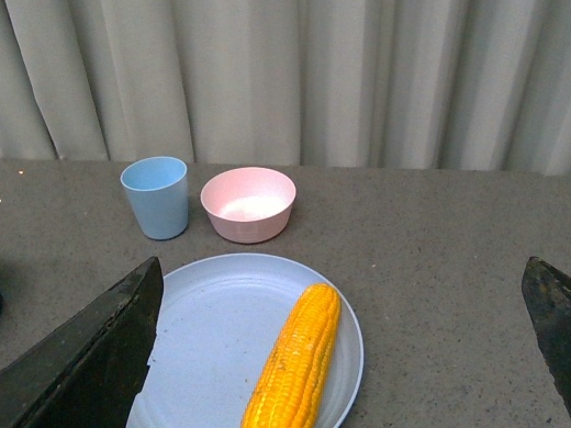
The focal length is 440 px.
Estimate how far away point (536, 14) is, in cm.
58.0
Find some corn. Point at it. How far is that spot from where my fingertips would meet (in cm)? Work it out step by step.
Where the fingertips would meet: pixel (332, 268), depth ≈ 10.0 cm
Corn: pixel (295, 360), depth ≈ 34.3 cm
Ahead = object depth - fingertip depth = 34.3 - 10.0 = 24.3 cm
Right of the fingertips ≈ -1.0 cm
Down from the fingertips ≈ 12.8 cm
Distance = √(ahead² + right² + down²) = √(24.3² + (-1.0)² + 12.8²) = 27.5 cm
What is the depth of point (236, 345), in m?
0.410
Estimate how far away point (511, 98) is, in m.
0.642
